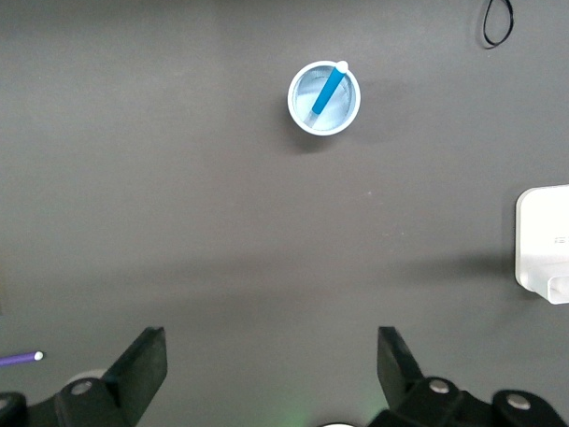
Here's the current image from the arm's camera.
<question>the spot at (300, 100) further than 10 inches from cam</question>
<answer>Yep.</answer>
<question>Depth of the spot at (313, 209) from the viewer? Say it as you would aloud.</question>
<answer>Twenty-three inches.</answer>
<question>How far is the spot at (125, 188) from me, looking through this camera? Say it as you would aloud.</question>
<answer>Twenty-three inches.</answer>
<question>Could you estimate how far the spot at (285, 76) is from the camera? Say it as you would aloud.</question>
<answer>Twenty-one inches.</answer>
